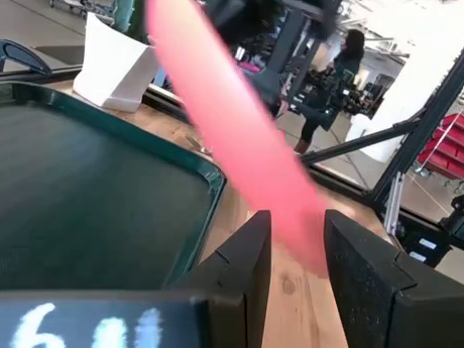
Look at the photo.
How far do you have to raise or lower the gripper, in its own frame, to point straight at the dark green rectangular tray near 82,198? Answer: Down: 10 centimetres.
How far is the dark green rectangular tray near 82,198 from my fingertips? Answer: 34 centimetres.
